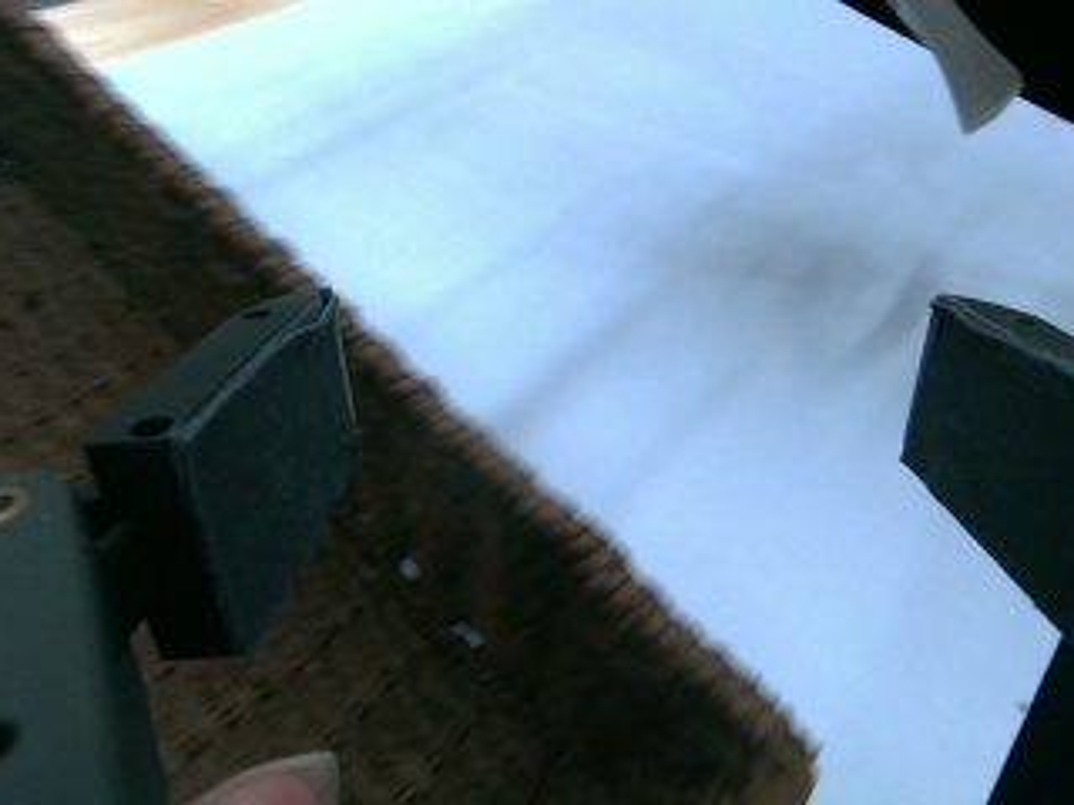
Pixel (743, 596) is 0 mm above the table.
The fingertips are 156 mm off the table.
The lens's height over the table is 239 mm.
